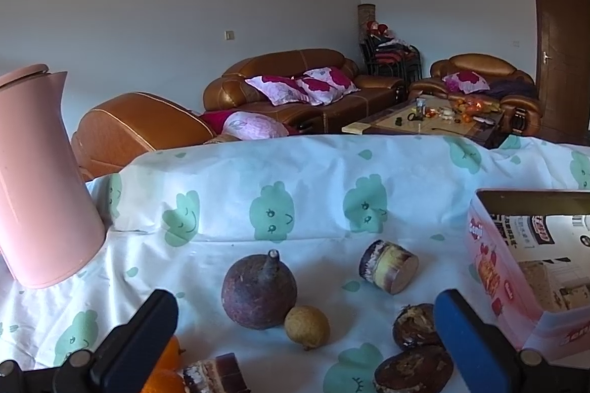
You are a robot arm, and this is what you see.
Could you tell me the width of the dark purple round fruit located at [258, 292] in centimeters? Number only.
=> 5
How much distance separates the camera from the pink jug located at [42, 217] in centimeters? Number only.
=> 22
need distance the dark purple round fruit located at [258, 292] to the pink jug located at [42, 217]
I need it in centimeters. Number only.
=> 24
